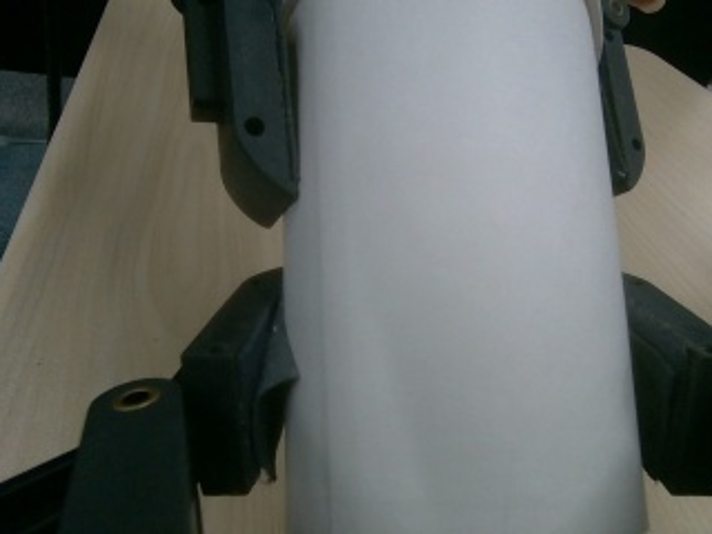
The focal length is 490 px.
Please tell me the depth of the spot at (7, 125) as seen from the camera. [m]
1.19m.
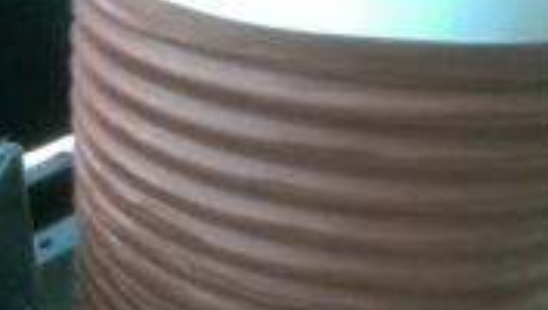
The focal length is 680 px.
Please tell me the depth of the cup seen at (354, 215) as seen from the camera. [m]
0.05m.
